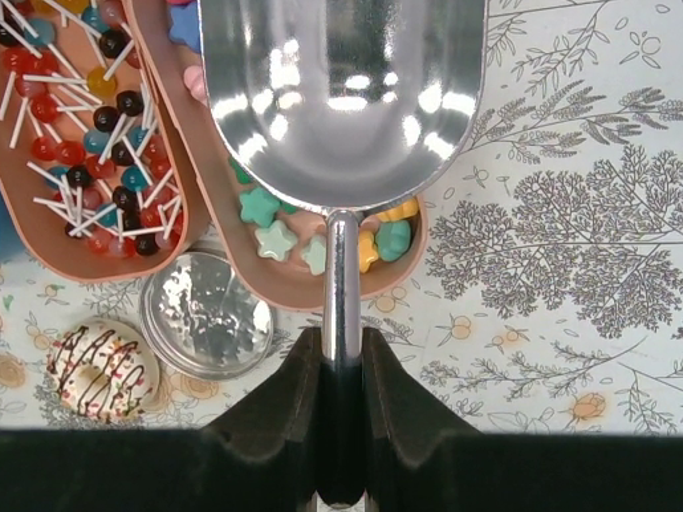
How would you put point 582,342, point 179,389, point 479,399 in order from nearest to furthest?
point 582,342 < point 479,399 < point 179,389

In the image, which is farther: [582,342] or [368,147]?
[582,342]

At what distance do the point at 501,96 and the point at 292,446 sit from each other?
240 millimetres

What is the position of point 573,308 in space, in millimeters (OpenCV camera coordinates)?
(133, 30, 294)

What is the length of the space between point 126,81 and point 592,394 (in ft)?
1.055

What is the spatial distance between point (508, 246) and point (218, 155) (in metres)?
0.165

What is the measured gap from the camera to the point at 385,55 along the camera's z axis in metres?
0.130

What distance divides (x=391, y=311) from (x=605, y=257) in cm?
12.2

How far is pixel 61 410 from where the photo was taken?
37.6 centimetres

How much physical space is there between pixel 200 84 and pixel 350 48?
0.149 m

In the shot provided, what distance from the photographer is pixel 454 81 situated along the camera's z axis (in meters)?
0.133

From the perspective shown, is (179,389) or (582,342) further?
(179,389)

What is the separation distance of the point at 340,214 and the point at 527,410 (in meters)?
0.248

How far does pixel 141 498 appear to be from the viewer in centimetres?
3.1

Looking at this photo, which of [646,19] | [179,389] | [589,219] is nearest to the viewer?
[646,19]

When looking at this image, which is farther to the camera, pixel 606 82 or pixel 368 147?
pixel 606 82

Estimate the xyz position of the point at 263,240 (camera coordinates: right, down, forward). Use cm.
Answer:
(-4.3, -0.8, 28.9)

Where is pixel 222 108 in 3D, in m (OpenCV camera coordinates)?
(-0.032, -0.039, 0.140)

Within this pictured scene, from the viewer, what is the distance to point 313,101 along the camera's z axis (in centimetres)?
13.6

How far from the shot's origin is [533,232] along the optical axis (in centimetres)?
28.4

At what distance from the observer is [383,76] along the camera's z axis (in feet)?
0.434

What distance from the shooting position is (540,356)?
0.306 metres

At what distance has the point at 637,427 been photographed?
12.22 inches
